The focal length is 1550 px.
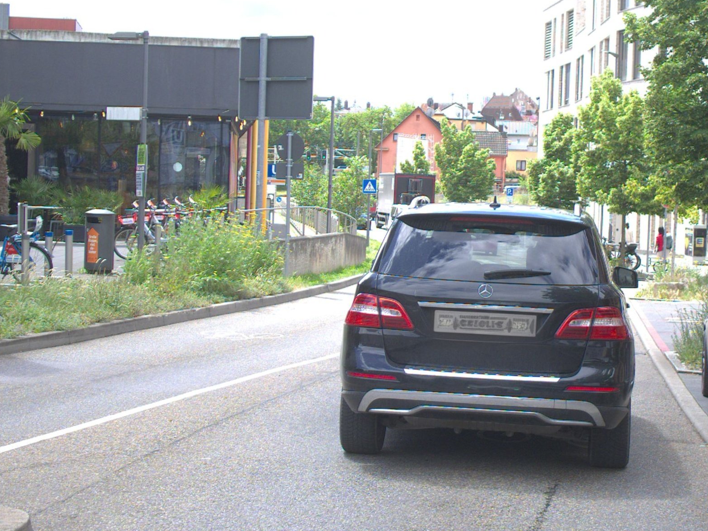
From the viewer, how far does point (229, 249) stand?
25.0m

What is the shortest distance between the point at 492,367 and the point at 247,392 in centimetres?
489

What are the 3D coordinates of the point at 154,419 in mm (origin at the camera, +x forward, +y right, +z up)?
(11885, -1528, -1171)

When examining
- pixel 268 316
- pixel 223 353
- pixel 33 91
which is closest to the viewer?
pixel 223 353

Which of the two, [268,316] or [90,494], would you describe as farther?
[268,316]

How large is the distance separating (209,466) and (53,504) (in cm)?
154

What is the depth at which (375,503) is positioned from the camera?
8.74m

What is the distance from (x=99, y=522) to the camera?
7930 millimetres

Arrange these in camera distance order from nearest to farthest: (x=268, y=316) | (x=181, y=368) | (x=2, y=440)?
(x=2, y=440) < (x=181, y=368) < (x=268, y=316)

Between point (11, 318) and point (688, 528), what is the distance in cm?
1047

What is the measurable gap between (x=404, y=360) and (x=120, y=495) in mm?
1895

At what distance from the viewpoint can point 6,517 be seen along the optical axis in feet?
24.6

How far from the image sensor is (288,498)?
28.8ft

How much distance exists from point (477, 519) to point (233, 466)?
201 centimetres

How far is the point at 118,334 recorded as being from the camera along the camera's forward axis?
747 inches

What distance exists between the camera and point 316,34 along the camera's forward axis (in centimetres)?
3339

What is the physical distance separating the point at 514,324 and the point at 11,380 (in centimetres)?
631

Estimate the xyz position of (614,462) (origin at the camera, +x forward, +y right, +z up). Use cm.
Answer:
(973, 164, -123)

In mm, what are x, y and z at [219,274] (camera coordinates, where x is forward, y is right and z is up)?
(24711, -2146, -146)

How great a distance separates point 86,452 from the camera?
10.2m

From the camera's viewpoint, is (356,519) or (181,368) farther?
(181,368)

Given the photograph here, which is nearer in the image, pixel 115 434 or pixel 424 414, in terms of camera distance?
pixel 424 414

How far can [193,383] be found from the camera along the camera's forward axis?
14388mm
